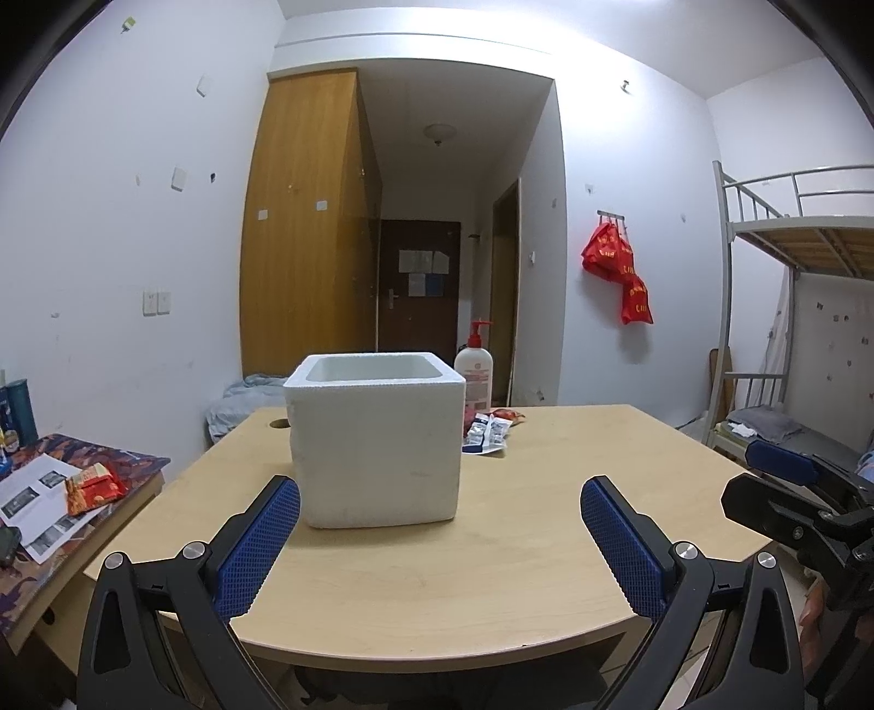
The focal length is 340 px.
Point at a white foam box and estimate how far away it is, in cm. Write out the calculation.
Pixel: (377, 422)
Opposite edges: (290, 442), (461, 438)
Size in the image = √((461 - 290)² + (442 - 438)²) = 171 px
Real size ≈ 16.7 cm
Depth = focal length × real size / size in the image = 340 × 16.7 / 171 = 33.2 cm
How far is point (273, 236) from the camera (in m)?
1.608
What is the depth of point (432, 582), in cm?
26.1
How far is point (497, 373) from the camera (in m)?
3.349
